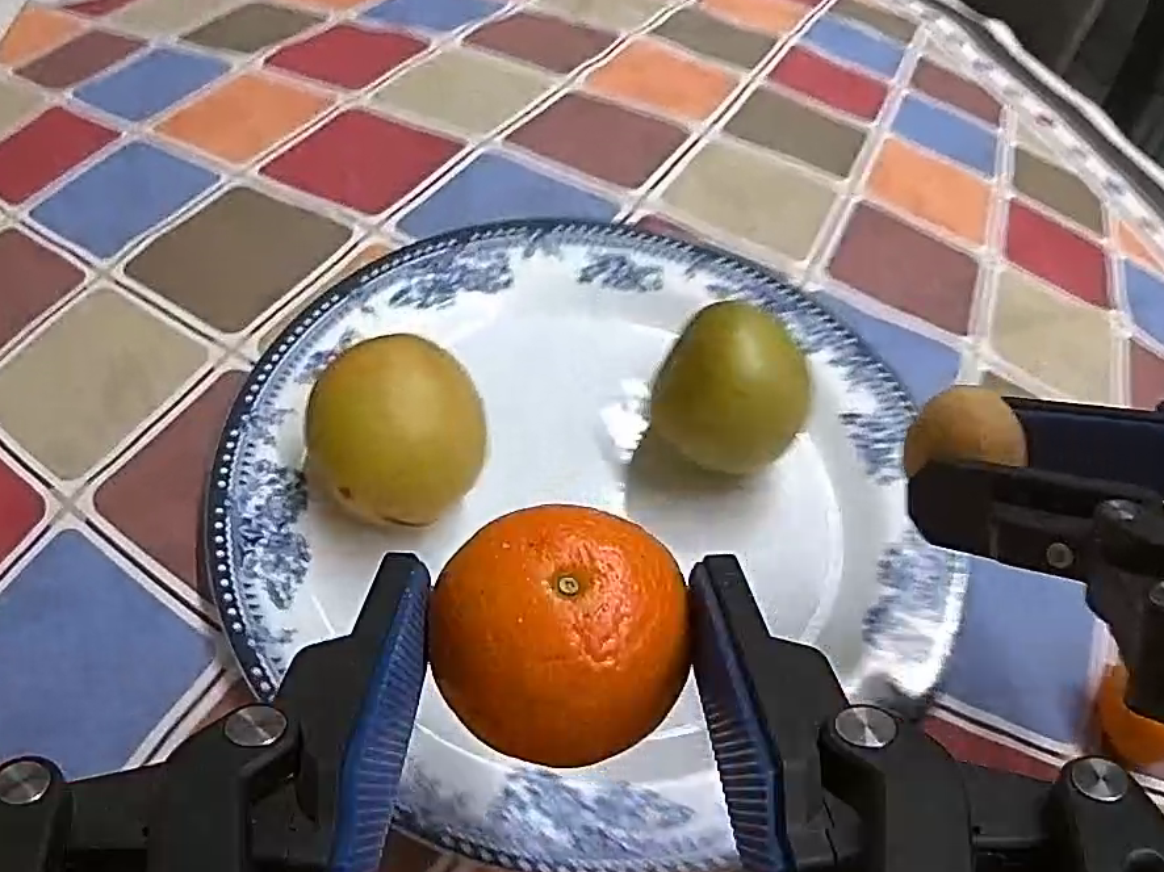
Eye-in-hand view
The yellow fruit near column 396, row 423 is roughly 5 cm across.
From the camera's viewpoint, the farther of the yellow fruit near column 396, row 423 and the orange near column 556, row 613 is the yellow fruit.
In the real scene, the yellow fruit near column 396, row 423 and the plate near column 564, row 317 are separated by 10 cm, point to point.
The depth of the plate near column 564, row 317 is 27 cm.
